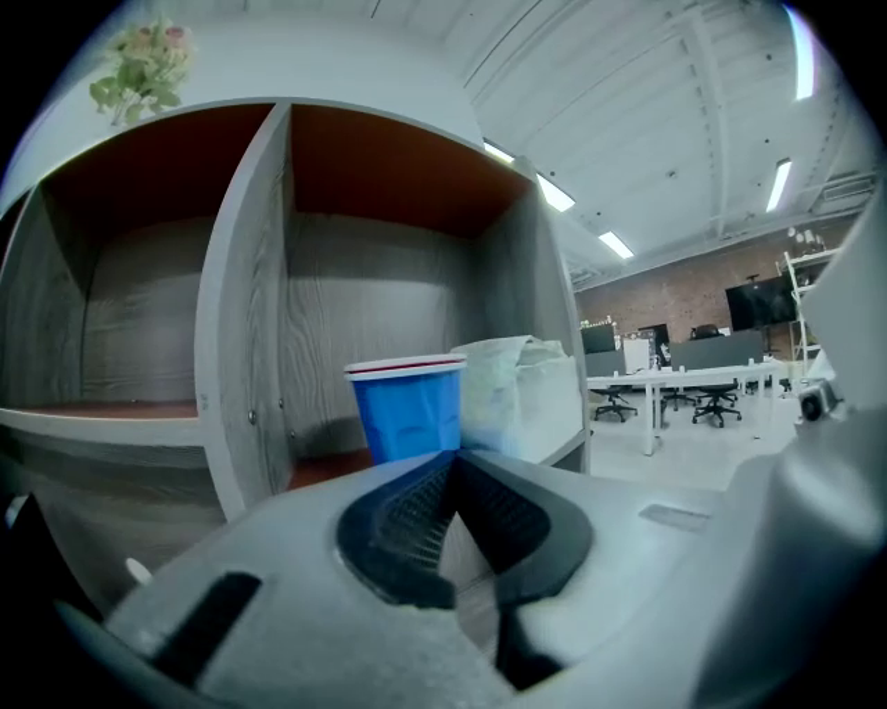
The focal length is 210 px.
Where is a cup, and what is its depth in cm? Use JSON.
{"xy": [405, 406], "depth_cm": 10.2}
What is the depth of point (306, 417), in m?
0.176
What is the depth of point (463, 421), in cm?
15.8
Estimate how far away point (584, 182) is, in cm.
174.2
